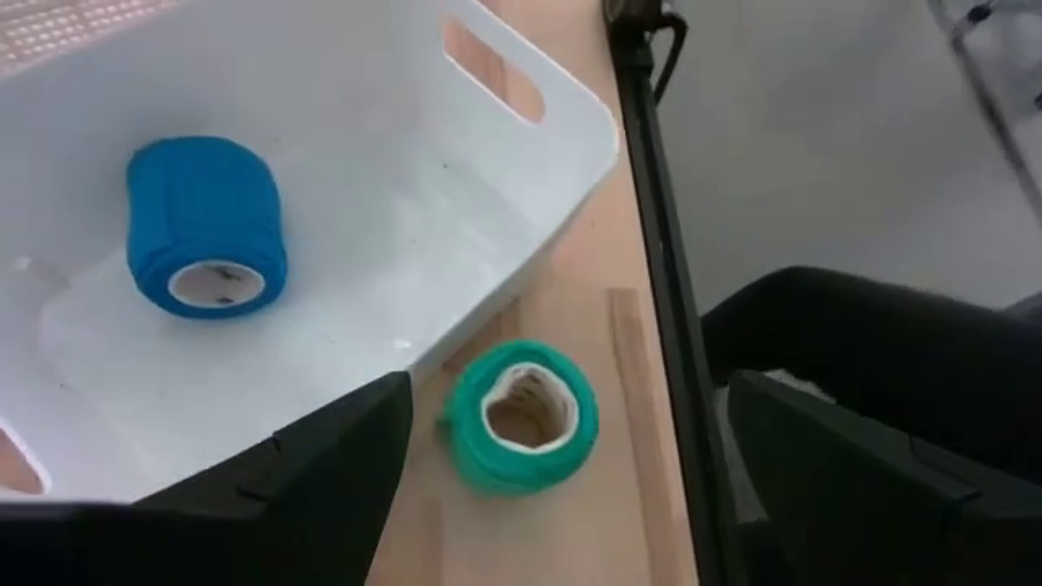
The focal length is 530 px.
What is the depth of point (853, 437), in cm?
7.4
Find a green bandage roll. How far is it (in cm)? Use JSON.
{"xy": [521, 414], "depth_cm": 21.9}
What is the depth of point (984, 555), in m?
0.054
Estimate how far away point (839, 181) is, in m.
1.438
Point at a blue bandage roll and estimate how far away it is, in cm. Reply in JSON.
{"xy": [205, 228], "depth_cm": 17.7}
